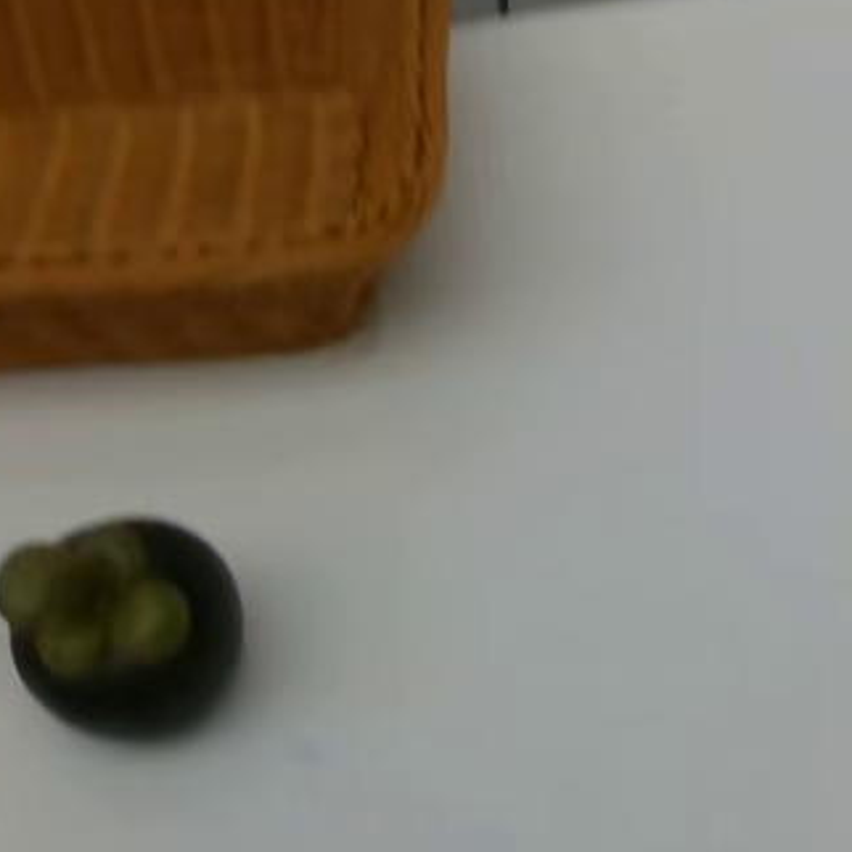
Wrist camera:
1. The mangosteen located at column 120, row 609 sits toward which compass direction, west or east, if this photo was taken with the camera level and looking north?
A) east
B) west
B)
2. Which side of the image centre is crowded by the mangosteen, right or left?
A) right
B) left
B)
